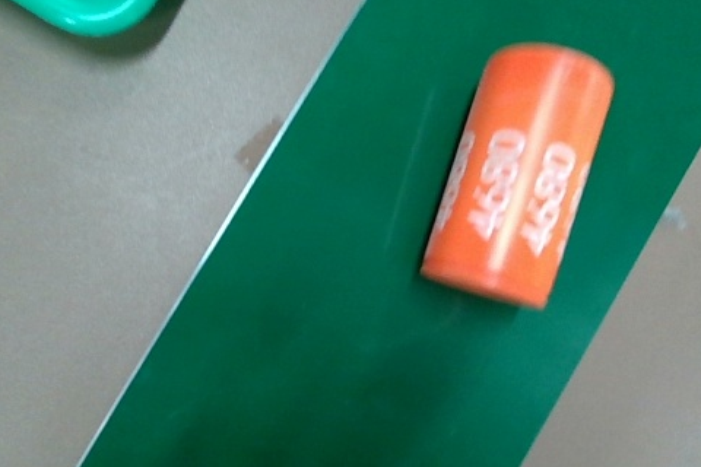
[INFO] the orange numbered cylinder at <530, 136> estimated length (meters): 0.088
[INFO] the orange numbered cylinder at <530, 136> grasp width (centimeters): 4.5
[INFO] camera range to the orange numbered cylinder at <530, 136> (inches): 7.5
